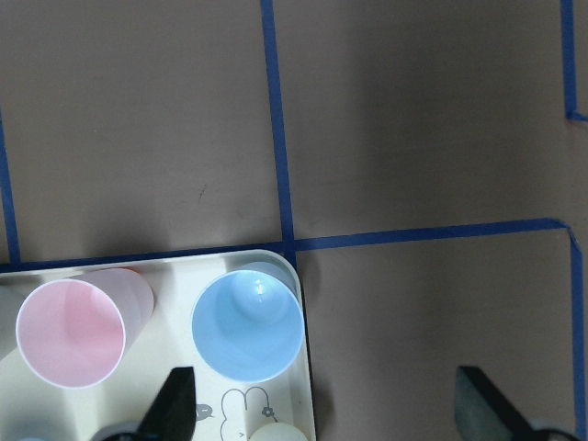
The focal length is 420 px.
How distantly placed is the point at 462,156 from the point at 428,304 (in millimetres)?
121

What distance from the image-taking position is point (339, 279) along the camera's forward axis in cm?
34.5

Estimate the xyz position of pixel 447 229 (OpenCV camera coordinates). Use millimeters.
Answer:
(119, 7, 339)

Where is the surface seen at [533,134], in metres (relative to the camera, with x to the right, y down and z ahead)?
(0.183, -0.066, 0.330)

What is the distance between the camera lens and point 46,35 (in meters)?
0.34

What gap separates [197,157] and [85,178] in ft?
0.31

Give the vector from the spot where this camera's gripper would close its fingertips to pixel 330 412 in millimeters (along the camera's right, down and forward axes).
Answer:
(15, 103, 196)

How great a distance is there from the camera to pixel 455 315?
0.34 m

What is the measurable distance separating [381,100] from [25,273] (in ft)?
1.06

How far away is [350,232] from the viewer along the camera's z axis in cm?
34.2

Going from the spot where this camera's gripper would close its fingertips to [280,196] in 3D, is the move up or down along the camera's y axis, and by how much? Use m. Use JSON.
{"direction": "up", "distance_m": 0.078}

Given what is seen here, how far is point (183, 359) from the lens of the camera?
0.35 meters

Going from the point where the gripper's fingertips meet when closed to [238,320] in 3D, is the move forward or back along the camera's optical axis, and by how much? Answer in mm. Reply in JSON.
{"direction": "forward", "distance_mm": 179}

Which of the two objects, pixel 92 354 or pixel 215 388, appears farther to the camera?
pixel 215 388

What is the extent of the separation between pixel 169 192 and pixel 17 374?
0.670 feet

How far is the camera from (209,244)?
1.135 ft

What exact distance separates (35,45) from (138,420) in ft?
1.04

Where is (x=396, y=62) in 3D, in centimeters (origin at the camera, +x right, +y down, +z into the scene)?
(7.6, -12.1, 32.8)

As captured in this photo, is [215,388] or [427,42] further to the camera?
[215,388]

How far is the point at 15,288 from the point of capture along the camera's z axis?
354 millimetres

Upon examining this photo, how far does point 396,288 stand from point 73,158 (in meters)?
0.28

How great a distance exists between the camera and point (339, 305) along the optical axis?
34.7 centimetres

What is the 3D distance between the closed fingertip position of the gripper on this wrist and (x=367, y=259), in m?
0.19

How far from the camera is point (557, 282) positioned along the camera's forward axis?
1.116 ft
